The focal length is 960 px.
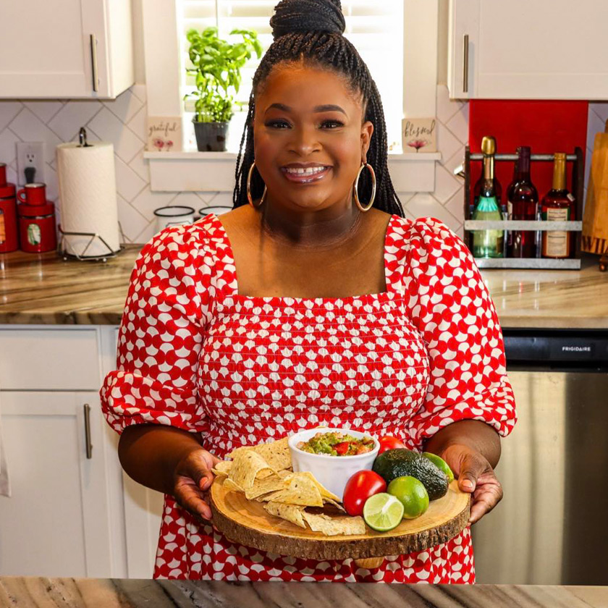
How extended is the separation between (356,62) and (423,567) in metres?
0.76

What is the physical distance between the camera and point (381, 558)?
1.21 metres

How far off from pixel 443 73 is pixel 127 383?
1694 mm

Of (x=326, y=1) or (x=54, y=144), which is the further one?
(x=54, y=144)

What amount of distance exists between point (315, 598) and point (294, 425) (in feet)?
1.07

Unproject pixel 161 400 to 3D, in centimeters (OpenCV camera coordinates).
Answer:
(-21, 14, 143)

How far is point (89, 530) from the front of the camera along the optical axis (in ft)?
8.09

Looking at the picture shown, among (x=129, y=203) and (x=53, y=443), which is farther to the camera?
(x=129, y=203)

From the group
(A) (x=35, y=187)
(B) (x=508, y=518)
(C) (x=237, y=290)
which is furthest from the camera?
(A) (x=35, y=187)

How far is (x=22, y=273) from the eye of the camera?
2637mm

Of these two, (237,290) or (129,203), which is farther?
(129,203)

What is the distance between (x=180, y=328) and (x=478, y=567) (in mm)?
1316

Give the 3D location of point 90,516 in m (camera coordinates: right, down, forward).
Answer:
(-0.55, 0.54, 2.45)

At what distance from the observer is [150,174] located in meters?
2.88

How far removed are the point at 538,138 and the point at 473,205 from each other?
283 mm

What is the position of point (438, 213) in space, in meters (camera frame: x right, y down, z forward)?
(0.41, -0.27, 2.88)

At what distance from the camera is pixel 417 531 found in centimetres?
110

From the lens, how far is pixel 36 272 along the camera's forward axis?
2643 millimetres

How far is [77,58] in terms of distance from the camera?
2.49 m

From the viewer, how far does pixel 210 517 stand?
1.21m

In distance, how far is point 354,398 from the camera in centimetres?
139

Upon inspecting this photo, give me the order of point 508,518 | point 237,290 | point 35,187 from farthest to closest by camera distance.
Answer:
1. point 35,187
2. point 508,518
3. point 237,290

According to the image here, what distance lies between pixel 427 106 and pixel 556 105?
363mm
